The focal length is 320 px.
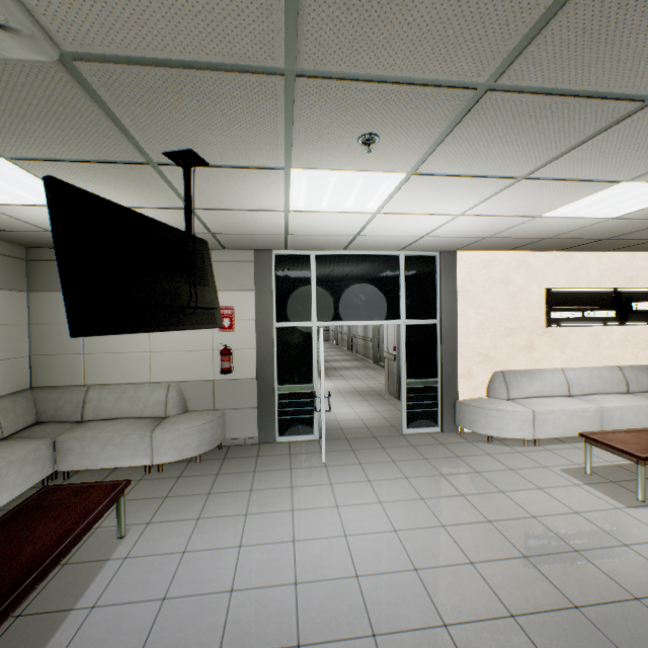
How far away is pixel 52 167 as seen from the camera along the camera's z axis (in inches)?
96.3

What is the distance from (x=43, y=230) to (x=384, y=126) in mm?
4454

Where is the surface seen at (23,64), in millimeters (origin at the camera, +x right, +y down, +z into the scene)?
(-1359, -1176, 1467)

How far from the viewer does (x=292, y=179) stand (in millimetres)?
2734

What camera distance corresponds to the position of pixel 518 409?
17.0 feet

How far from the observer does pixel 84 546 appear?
307 cm

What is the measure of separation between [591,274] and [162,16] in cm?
763

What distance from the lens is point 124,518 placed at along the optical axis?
319 cm

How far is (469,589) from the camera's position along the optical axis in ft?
8.21

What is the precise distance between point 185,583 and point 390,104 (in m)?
3.71

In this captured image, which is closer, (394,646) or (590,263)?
(394,646)

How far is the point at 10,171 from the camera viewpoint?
2.50m

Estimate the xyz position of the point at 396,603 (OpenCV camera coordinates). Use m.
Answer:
(0.53, 2.07, 2.39)

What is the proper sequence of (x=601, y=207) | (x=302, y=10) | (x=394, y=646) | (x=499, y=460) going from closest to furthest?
1. (x=302, y=10)
2. (x=394, y=646)
3. (x=601, y=207)
4. (x=499, y=460)

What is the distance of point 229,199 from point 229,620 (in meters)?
3.43

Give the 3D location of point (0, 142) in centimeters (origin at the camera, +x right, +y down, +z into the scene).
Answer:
(-209, -117, 209)

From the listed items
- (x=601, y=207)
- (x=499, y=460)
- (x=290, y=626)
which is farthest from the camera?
(x=499, y=460)

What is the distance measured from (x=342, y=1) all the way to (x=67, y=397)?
5.96 metres

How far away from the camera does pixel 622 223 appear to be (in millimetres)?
4234

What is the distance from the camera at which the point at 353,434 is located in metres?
5.86

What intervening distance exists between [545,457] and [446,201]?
409 cm

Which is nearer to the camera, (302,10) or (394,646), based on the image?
(302,10)

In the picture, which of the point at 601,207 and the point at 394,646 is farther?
the point at 601,207
